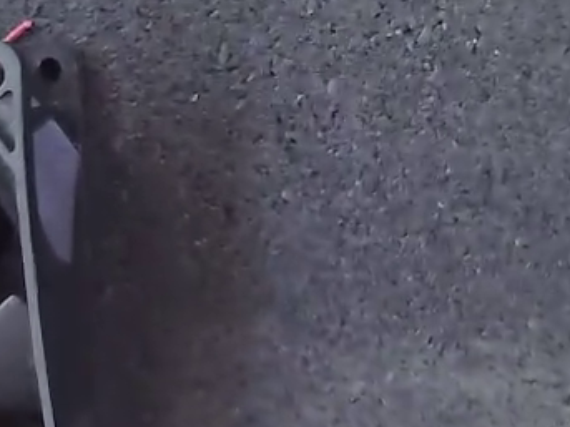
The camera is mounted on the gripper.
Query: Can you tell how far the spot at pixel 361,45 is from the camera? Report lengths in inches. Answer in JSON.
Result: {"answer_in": 5.7}
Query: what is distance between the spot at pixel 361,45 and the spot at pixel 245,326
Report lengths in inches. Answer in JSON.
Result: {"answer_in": 2.0}
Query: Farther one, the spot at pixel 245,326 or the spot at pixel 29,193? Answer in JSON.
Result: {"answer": "spot at pixel 245,326"}
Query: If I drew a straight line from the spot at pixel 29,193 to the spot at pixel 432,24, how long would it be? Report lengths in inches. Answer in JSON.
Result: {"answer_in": 2.7}
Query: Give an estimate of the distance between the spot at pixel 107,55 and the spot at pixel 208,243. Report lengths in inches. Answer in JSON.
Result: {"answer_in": 1.4}
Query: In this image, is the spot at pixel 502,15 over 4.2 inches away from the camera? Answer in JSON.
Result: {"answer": true}
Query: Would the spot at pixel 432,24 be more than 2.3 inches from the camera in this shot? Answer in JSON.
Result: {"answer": true}
